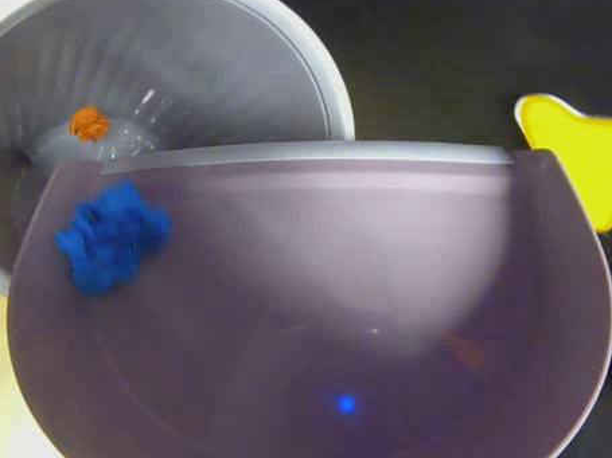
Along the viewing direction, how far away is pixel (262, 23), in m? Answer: about 0.251 meters
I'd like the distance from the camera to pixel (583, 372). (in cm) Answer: about 10.9 centimeters
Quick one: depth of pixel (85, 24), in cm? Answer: about 22.6 centimeters
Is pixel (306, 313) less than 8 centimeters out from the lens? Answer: nope
